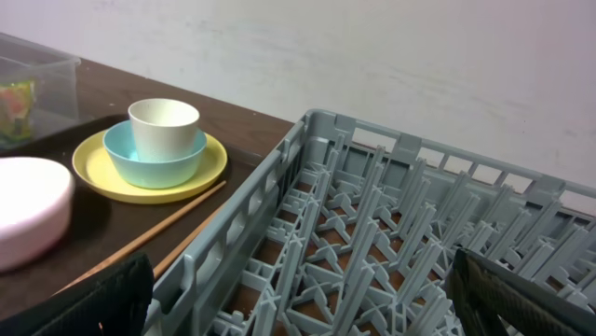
1. Is the light blue bowl at pixel [152, 175] left or right of the robot hand?
Left
2. Could you estimate how far the white bowl at pixel [35, 178] is from the fingertips of the gripper? A rough figure will do.
~32 cm
3. Looking at this frame, should the TCP go left to align with the chopstick at pixel [145, 237]? Write 1 for yes and 0 for no.
1
4. With 23 cm more along my pointing direction, would I still be short of the chopstick at pixel [145, 237]? Write 1 for yes and 0 for no.
0
5. How distant is the small white cup from the gripper fingertips? A rough figure will do.
~33 cm
6. How far away does the light blue bowl at pixel [152, 175] sit from the point where this was shot? A rough figure will do.
~34 cm
